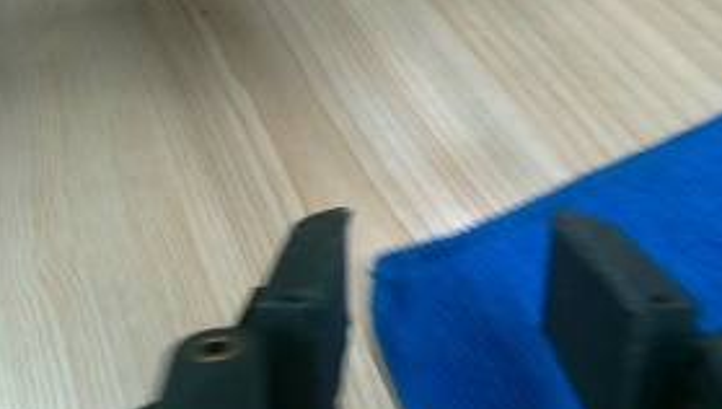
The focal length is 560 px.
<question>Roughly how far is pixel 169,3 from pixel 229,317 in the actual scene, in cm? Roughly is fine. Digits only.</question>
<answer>12</answer>
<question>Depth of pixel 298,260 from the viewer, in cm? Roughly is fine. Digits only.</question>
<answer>8</answer>
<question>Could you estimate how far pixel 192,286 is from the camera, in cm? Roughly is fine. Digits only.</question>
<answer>14</answer>
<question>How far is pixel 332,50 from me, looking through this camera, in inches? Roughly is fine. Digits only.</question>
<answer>7</answer>
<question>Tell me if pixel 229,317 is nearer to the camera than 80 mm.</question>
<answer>no</answer>
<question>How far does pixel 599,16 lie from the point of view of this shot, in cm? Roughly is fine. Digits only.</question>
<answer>17</answer>
